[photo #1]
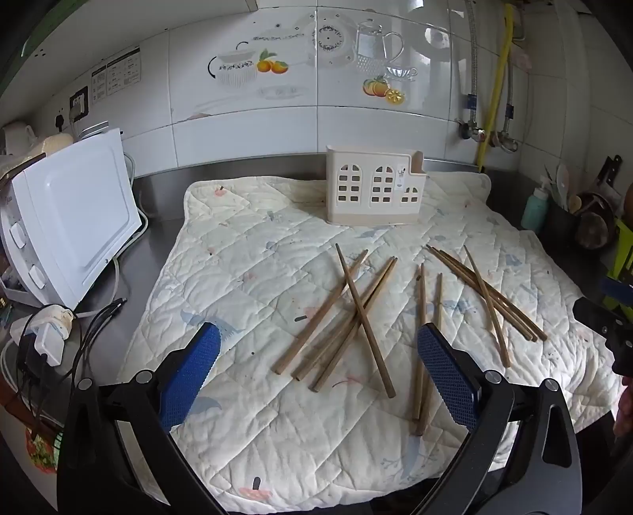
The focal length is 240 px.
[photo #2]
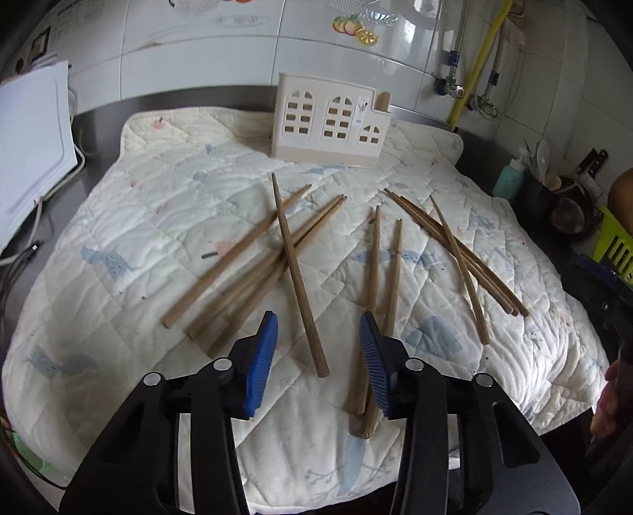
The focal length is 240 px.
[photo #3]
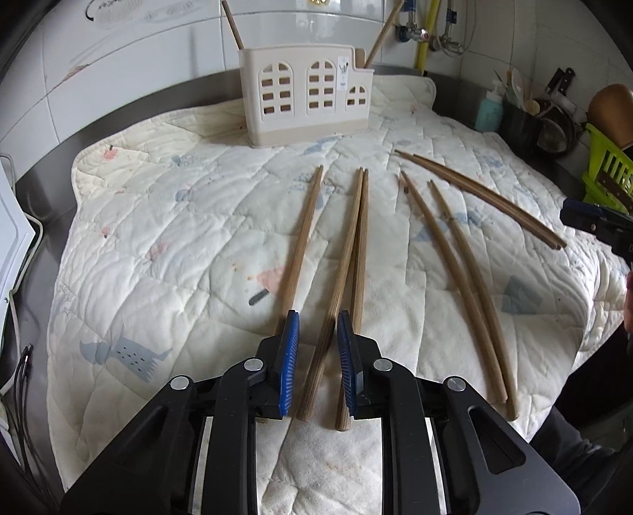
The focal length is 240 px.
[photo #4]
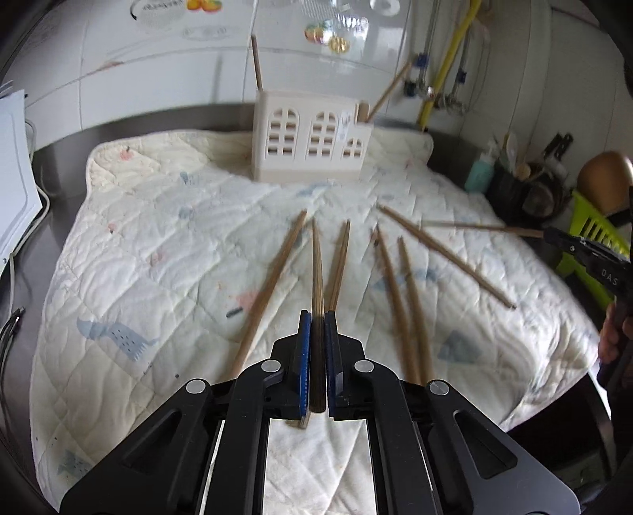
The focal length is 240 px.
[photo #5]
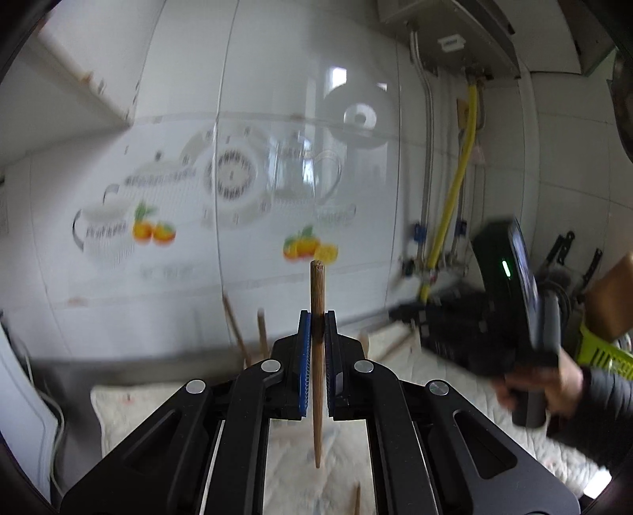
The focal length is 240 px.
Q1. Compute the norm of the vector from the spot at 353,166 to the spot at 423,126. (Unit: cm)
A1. roughly 21.9cm

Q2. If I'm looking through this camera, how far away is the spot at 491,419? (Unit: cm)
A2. roughly 29.5cm

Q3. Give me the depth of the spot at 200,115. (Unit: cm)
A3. roughly 26.2cm

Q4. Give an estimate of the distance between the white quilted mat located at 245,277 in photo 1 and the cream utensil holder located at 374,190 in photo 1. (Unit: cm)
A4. roughly 26.9cm

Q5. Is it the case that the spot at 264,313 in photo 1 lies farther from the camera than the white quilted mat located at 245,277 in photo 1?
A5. no

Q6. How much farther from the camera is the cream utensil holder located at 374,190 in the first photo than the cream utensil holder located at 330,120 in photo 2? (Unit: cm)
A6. 9.0cm

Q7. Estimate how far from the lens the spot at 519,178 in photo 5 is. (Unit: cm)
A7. roughly 45.1cm

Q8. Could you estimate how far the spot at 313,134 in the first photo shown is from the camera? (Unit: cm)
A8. roughly 48.8cm

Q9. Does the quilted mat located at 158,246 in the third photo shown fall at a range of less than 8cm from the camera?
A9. no

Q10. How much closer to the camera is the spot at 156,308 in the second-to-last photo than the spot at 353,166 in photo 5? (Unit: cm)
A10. 22.8cm

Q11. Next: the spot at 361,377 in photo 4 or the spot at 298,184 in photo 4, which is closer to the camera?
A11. the spot at 361,377 in photo 4

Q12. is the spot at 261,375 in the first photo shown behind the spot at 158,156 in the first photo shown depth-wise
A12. no

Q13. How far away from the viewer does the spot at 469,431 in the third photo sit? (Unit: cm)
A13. roughly 4.1cm

